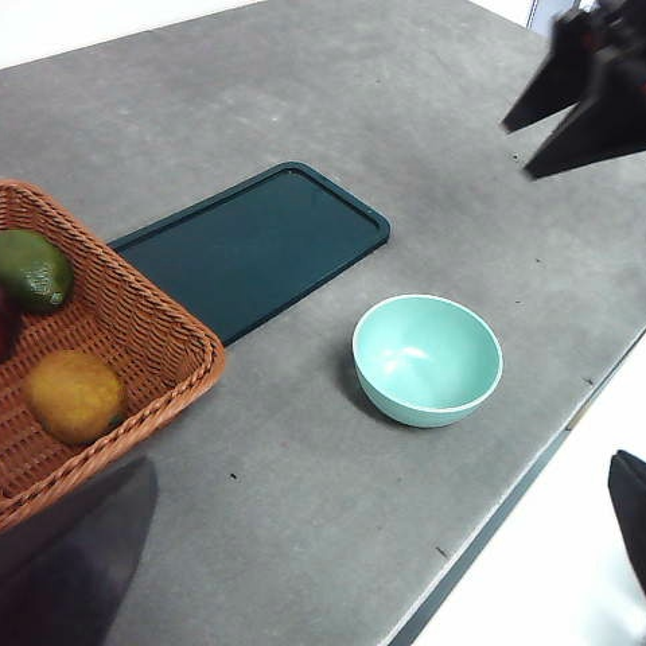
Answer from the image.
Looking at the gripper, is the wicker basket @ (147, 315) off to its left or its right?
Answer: left
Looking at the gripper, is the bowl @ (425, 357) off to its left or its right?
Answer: right
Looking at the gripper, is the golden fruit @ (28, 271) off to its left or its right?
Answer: left
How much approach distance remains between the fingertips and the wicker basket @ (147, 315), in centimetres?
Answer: approx. 33.7 cm
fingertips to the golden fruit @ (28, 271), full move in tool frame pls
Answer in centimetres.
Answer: left 27.4 cm, down 5.6 cm, forward 35.0 cm
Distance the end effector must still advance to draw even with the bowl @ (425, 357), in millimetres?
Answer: approx. 384 mm
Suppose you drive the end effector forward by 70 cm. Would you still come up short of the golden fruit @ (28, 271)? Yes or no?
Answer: no
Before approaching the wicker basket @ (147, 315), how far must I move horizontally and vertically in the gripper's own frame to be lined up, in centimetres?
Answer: left 18.4 cm, down 8.8 cm
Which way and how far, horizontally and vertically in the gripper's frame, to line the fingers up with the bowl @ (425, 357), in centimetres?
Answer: right 3.4 cm, down 14.4 cm
